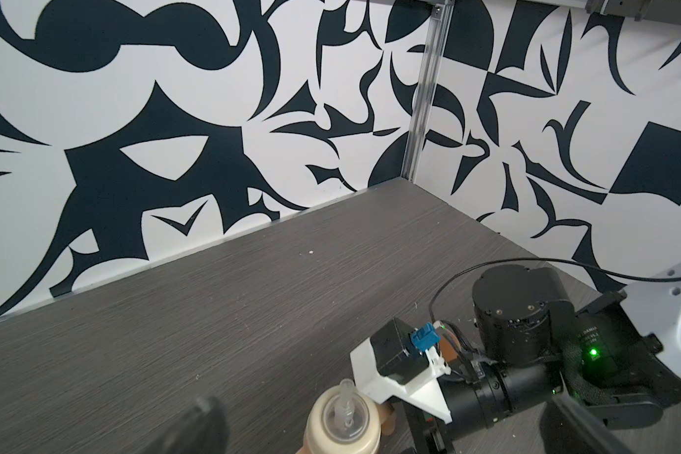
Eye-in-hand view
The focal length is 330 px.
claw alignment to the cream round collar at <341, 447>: 0.028 m to the left; 0.159 m down
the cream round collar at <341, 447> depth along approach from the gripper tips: 0.087 m
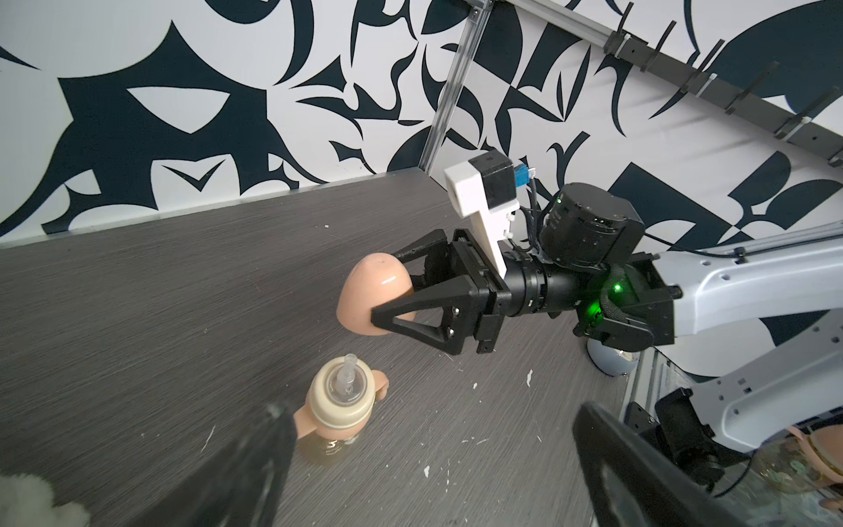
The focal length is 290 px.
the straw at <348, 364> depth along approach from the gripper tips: 0.131 m
